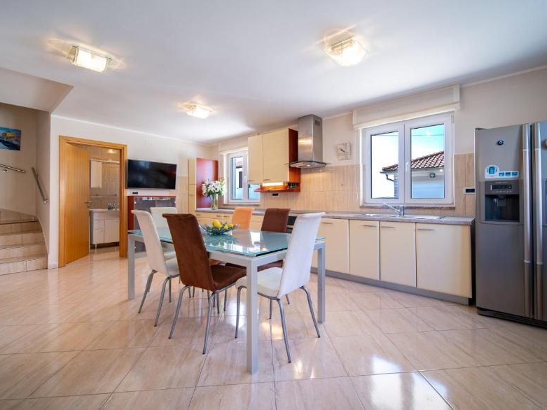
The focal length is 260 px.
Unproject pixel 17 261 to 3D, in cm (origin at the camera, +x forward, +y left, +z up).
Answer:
(393, 353, -79)

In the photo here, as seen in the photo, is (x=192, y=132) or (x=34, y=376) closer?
(x=34, y=376)

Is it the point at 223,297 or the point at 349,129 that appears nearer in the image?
the point at 223,297

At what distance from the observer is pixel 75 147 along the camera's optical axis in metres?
4.57

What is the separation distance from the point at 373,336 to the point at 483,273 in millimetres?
1180

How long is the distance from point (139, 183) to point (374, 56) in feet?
14.6

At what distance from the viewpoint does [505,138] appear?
2.04 m

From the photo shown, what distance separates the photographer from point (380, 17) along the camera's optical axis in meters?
1.79

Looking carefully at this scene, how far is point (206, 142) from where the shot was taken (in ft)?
19.7

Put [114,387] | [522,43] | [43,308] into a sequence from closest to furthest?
[114,387]
[522,43]
[43,308]

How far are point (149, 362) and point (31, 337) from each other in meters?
1.07

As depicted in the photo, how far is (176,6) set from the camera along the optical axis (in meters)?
1.80

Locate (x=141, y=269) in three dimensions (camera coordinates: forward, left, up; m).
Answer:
(4.03, 1.93, -0.95)

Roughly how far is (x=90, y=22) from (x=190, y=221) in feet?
5.46

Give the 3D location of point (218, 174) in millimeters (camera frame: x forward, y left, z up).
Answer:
(5961, 1207, 684)

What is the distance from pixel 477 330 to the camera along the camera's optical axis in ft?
6.30

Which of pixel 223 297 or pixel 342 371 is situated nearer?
pixel 342 371

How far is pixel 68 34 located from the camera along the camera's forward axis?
216 centimetres

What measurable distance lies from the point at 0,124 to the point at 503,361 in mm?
7167

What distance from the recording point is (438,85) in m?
2.78

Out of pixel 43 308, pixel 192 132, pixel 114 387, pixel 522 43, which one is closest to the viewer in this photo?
pixel 114 387

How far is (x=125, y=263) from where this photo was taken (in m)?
4.42

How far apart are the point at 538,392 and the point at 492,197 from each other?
1.46 m
